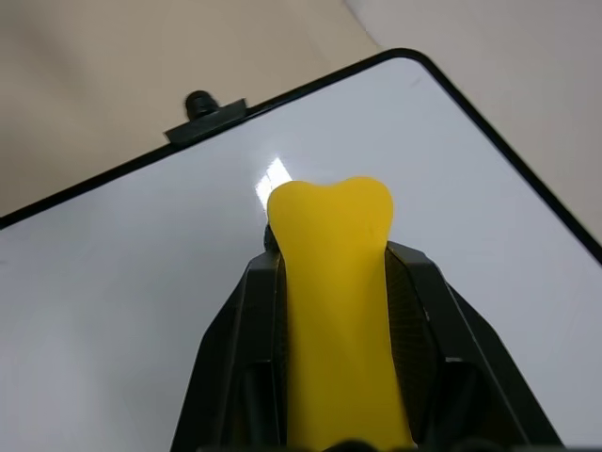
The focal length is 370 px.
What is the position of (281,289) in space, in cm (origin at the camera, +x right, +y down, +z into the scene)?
(-0.3, 1.4, 8.1)

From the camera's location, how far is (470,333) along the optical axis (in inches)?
2.56

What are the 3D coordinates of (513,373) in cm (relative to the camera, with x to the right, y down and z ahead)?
(3.7, 2.5, 6.2)

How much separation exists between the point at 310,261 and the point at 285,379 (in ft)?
0.101

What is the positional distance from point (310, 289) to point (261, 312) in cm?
2.2

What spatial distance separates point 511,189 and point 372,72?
0.213ft

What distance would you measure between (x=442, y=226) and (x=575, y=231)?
4.2 cm

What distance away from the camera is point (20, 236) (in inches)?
4.52

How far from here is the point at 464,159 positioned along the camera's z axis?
0.125m

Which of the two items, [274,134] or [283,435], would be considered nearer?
[283,435]

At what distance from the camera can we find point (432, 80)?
139 millimetres

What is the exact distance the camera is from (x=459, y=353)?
0.062 meters

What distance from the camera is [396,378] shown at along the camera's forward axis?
0.263ft

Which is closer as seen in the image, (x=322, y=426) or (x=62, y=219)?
(x=322, y=426)

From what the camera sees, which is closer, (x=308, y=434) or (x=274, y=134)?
(x=308, y=434)

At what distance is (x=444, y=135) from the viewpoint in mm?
128

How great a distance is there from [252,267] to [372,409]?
0.039m

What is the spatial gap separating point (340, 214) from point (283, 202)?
15 mm

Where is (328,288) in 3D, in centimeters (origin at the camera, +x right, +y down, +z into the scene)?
(0.8, 1.5, 8.9)

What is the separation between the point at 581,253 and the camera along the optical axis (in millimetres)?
114

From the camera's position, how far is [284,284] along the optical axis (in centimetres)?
8.5
